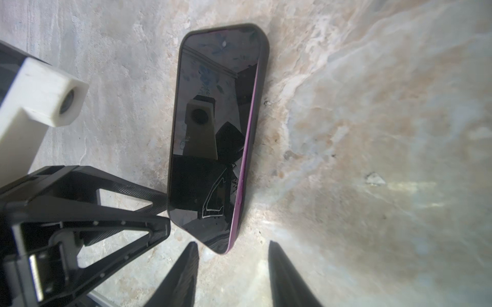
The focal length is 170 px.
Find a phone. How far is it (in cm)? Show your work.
Pixel: (223, 61)
Edge pixels: (193, 236), (228, 26)
Size in pixels = √((228 - 193)² + (236 - 26)²) = 213 px
Physical size ≈ 15.2 cm
Distance from the camera = focal length × physical size / size in pixels = 170 × 15.2 / 213 = 12.1 cm
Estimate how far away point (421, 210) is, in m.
0.088
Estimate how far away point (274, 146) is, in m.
0.118
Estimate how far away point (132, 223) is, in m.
0.121
